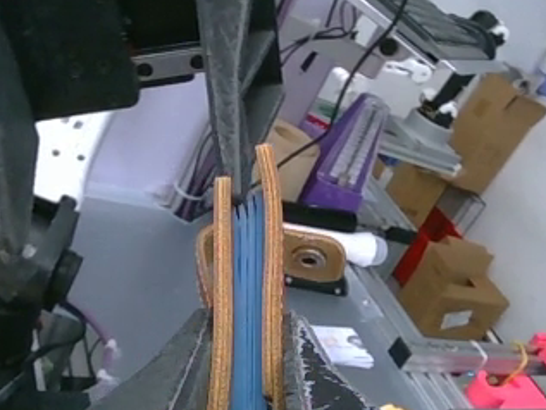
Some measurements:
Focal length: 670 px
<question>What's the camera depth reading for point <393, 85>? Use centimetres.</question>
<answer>The estimated depth of point <393, 85> from the camera is 159.0 cm.</answer>
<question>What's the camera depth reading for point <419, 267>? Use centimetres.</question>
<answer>The estimated depth of point <419, 267> from the camera is 281.2 cm.</answer>
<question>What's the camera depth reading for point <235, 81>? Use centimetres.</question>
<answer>The estimated depth of point <235, 81> from the camera is 19.0 cm.</answer>
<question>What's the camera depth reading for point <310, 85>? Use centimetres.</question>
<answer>The estimated depth of point <310, 85> from the camera is 92.7 cm.</answer>
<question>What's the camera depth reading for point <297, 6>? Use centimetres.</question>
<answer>The estimated depth of point <297, 6> from the camera is 79.8 cm.</answer>
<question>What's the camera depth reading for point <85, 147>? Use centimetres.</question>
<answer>The estimated depth of point <85, 147> from the camera is 50.1 cm.</answer>
